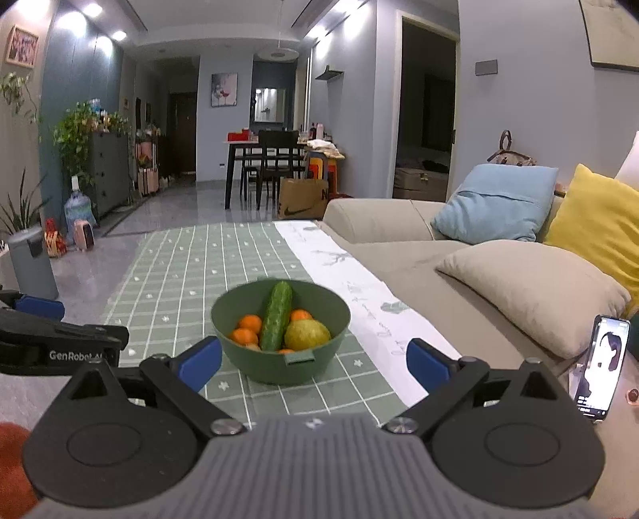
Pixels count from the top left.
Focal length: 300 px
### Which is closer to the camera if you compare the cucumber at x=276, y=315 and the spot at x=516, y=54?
the cucumber at x=276, y=315

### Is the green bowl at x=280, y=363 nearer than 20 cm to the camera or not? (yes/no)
no

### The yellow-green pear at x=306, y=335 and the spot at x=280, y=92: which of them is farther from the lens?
the spot at x=280, y=92

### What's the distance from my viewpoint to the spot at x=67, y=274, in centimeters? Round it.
148 cm

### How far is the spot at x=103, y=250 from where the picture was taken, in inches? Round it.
74 in

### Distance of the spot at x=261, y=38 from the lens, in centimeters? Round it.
329 cm

